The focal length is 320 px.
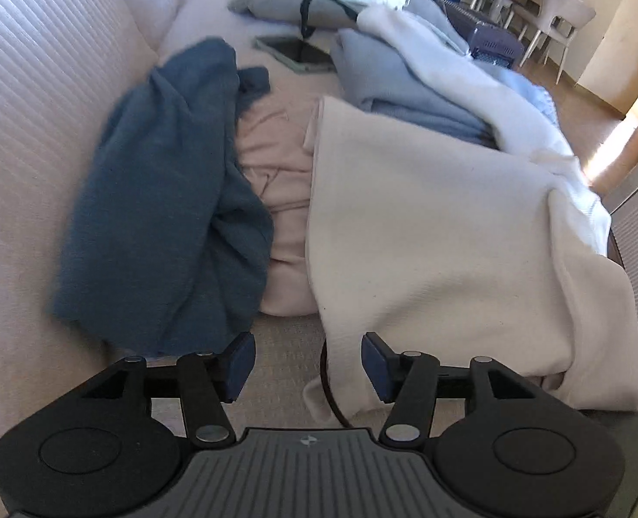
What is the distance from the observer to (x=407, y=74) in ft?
0.990

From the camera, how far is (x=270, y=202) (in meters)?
0.244

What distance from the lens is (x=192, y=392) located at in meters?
0.073

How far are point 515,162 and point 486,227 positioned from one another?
85 millimetres

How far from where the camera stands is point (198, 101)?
0.231m

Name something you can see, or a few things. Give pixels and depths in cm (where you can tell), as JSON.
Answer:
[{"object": "dark blue garment", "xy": [165, 198], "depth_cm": 18.6}, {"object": "pale sofa", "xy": [35, 103]}]

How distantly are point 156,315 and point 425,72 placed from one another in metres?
0.353

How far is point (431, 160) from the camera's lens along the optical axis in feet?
0.867

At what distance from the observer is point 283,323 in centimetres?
23.1

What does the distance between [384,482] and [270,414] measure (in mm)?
169

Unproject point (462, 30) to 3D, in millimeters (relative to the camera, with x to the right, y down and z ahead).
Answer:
(422, -660, 702)

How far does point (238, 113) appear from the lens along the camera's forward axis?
27.5 cm

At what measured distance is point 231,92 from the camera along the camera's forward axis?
10.13 inches

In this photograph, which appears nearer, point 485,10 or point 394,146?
point 394,146

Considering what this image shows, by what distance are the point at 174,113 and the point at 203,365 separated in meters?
0.207

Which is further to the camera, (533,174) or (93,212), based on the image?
(533,174)

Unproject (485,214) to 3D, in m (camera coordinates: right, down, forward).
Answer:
(0.156, -0.041, 0.273)

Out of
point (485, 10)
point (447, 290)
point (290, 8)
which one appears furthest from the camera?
point (485, 10)
